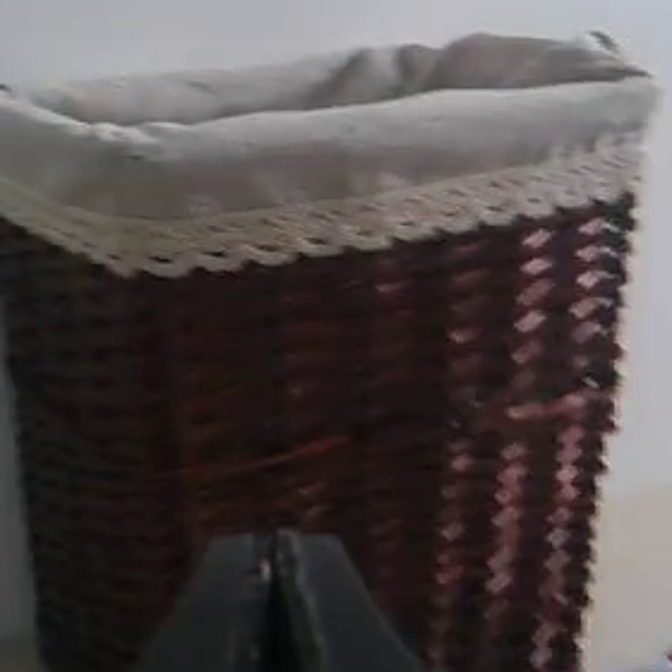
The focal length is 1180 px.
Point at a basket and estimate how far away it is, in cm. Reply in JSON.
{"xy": [308, 294], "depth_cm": 53.0}
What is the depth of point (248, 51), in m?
0.74
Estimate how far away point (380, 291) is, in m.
0.54
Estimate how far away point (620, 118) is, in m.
0.58
